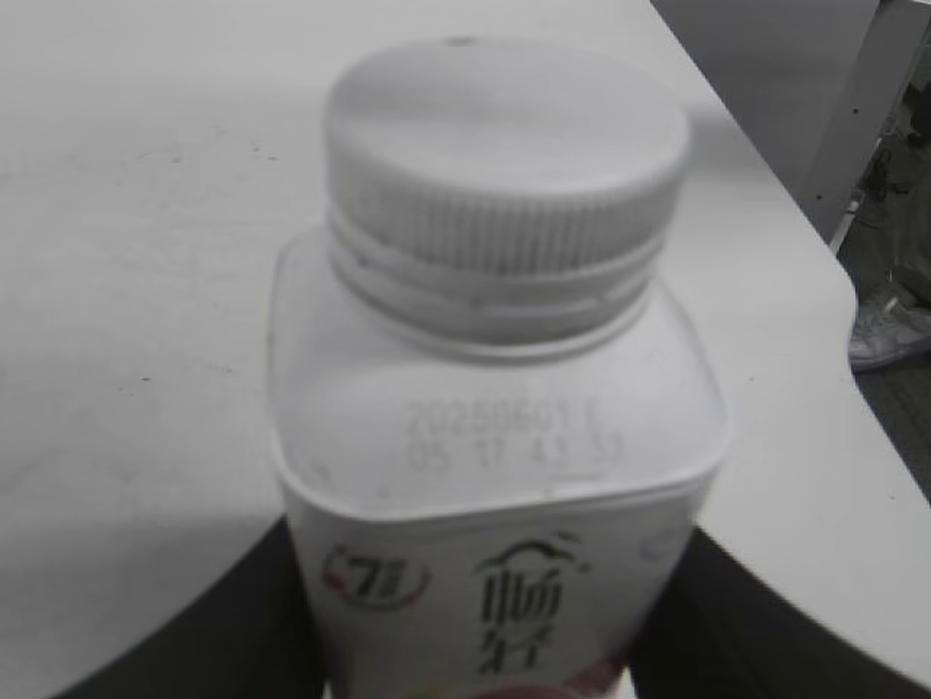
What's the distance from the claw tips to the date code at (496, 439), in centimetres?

Approximately 5.3 centimetres.

